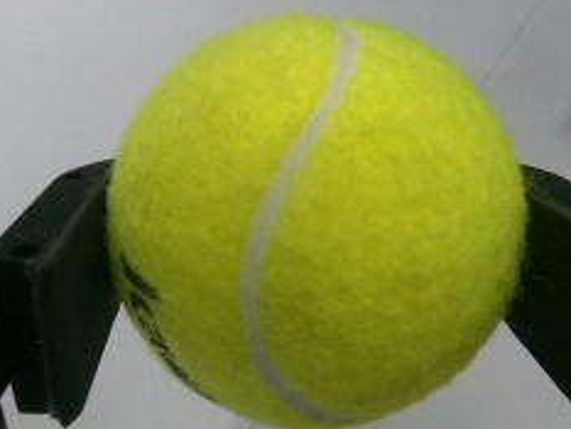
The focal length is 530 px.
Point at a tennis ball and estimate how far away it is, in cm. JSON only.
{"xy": [317, 202], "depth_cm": 5.6}
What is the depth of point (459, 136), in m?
0.06
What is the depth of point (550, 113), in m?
0.30
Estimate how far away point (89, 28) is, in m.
0.29
